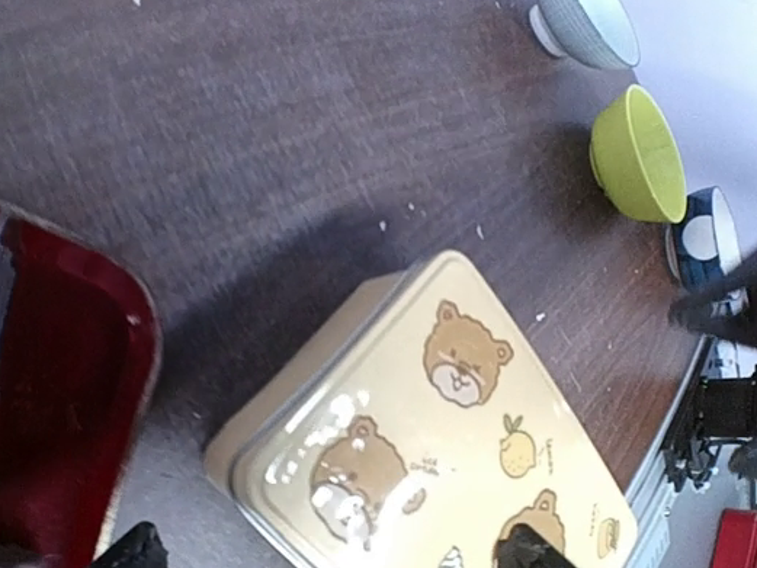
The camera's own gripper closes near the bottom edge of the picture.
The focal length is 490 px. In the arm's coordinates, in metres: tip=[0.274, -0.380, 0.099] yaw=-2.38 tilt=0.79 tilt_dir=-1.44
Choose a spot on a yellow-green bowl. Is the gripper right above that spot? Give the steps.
Yellow-green bowl: at (637, 163)
Where the gripper would land: (265, 516)
Error right in the image ≈ 0.263 m
Error up in the image ≈ 0.182 m
Image right, in the arm's axes = (cos(yaw), sin(yaw)) = (cos(-2.38), sin(-2.38)) = (-0.724, -0.690)
Image up, in the arm's axes = (-sin(yaw), cos(yaw)) = (0.690, -0.724)
Move = error right · image right + error up · image up = 0.263 · (-0.724, -0.690) + 0.182 · (0.690, -0.724) = (-0.065, -0.313) m
Target = tip + move = (0.274, -0.380) + (-0.065, -0.313) = (0.209, -0.693) m
Distance to move = √((-0.065)² + (-0.313)²) = 0.320 m
Lined up (within 0.02 m)? 0.320 ≥ 0.02, so no
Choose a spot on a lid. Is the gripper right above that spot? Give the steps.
Lid: at (433, 437)
Where the gripper would land: (265, 516)
Error right in the image ≈ 0.060 m
Error up in the image ≈ 0.019 m
Image right, in the arm's axes = (cos(yaw), sin(yaw)) = (cos(-2.38), sin(-2.38)) = (-0.724, -0.690)
Image up, in the arm's axes = (-sin(yaw), cos(yaw)) = (0.690, -0.724)
Move = error right · image right + error up · image up = 0.060 · (-0.724, -0.690) + 0.019 · (0.690, -0.724) = (-0.030, -0.055) m
Target = tip + move = (0.274, -0.380) + (-0.030, -0.055) = (0.244, -0.435) m
Distance to move = √((-0.030)² + (-0.055)²) = 0.063 m
Lined up (within 0.02 m)? 0.063 ≥ 0.02, so no
